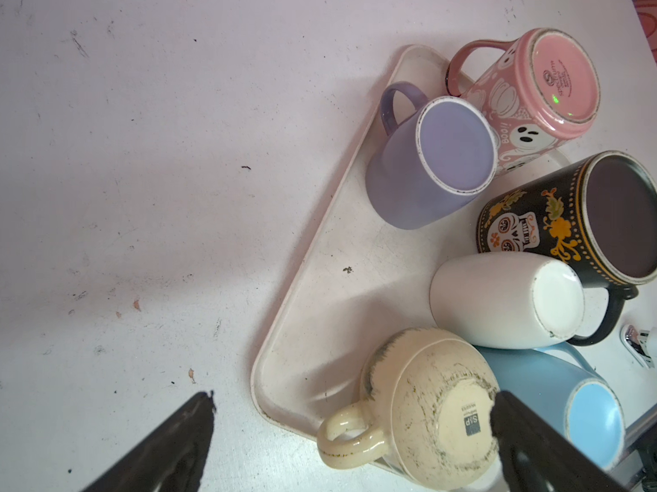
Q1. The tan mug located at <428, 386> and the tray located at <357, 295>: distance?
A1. roughly 10 centimeters

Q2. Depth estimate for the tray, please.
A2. roughly 26 centimeters

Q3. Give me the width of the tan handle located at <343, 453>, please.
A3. roughly 4 centimeters

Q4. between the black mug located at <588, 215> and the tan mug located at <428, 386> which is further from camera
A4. the black mug

